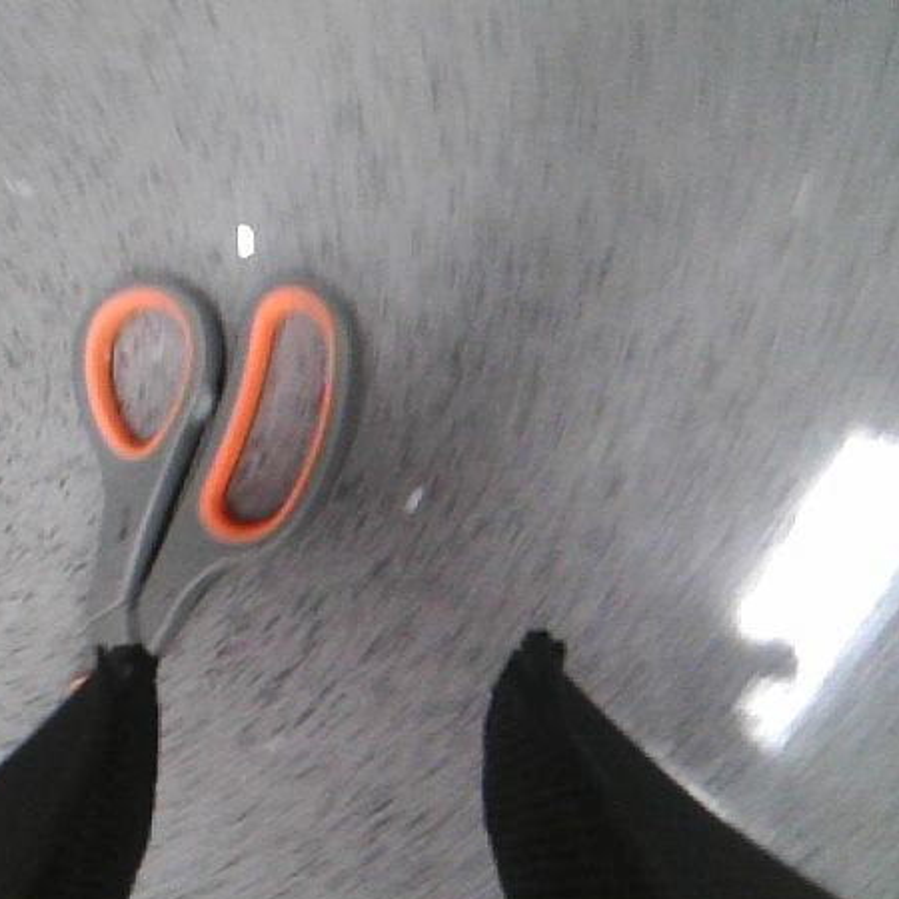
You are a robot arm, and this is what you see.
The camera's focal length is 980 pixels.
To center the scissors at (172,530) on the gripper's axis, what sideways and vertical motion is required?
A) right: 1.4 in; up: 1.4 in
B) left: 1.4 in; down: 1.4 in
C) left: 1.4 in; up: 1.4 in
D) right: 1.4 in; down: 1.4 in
B
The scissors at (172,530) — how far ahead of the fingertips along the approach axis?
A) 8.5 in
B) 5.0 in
B
